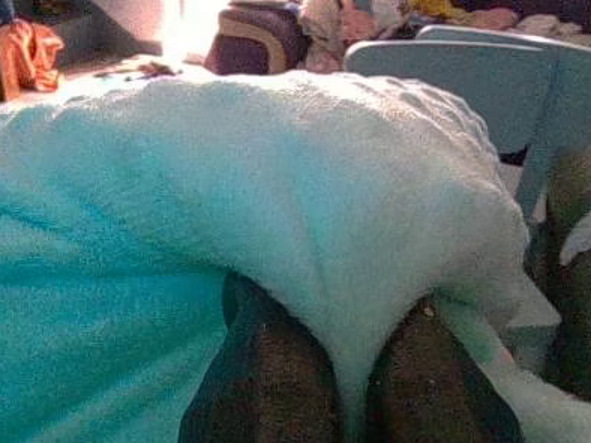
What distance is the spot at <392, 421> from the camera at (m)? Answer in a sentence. Relative to the camera, the spot at <392, 421> sits at a depth of 0.063 metres.
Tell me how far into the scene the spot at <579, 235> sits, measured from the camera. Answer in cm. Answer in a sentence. Looking through the camera, the spot at <579, 235> is about 108.1 centimetres away.
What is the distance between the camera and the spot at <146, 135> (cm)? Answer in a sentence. The range from the camera to the spot at <146, 135> is 9.9 centimetres.
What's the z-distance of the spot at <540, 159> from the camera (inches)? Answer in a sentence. The distance between the lens and the spot at <540, 159> is 46.6 inches.
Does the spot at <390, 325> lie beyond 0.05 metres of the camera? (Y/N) Y.
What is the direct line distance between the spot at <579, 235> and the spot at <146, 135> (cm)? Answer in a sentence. The spot at <146, 135> lies at a distance from the spot at <579, 235> of about 111.2 centimetres.
